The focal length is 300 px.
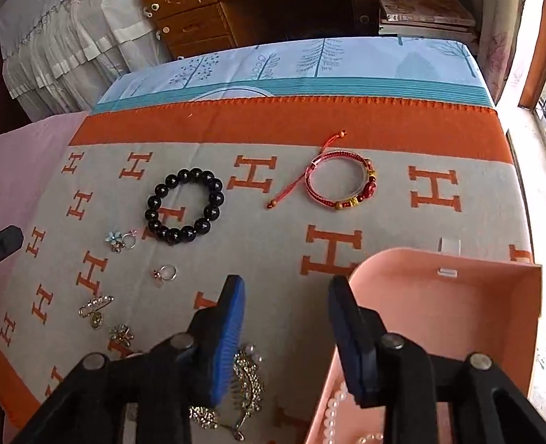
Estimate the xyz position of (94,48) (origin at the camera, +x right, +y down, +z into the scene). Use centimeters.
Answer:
(-86.4, -80.4, 107.4)

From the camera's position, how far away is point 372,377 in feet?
0.22

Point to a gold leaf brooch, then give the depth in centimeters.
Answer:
(248, 383), 20.4 centimeters

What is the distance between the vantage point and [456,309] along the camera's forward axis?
0.18 metres

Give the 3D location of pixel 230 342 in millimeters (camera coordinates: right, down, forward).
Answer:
(-13, 35, 83)

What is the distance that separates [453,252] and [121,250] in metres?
0.31

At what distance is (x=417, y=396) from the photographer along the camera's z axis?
54mm

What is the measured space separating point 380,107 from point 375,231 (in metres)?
0.15

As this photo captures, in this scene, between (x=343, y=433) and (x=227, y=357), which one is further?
(x=343, y=433)

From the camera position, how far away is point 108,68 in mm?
1182

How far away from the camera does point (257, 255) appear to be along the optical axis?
255 mm

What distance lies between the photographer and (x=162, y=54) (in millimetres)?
1256

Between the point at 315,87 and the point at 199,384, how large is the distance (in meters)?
0.35

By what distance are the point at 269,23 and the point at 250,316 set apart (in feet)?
4.36

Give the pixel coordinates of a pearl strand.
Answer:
(329, 432)

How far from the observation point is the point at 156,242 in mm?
292

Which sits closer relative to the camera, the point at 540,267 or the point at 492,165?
the point at 540,267

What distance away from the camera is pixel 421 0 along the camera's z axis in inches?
23.27

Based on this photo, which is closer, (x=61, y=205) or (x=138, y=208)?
(x=138, y=208)
